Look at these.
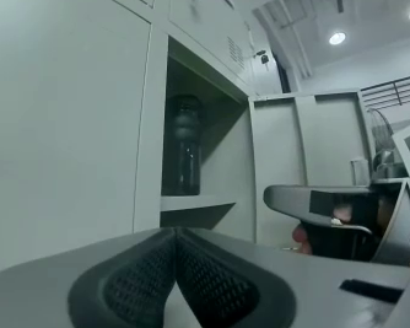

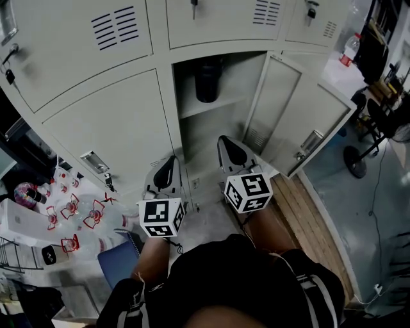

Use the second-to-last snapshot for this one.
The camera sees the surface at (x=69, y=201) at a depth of 112 mm.
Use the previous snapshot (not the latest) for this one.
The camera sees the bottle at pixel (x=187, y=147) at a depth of 334 mm.
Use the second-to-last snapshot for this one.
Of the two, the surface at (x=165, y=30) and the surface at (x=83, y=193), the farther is the surface at (x=165, y=30).
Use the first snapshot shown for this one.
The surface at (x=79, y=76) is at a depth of 118 mm.
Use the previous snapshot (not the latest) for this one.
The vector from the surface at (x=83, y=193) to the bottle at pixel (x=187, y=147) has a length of 228 mm.
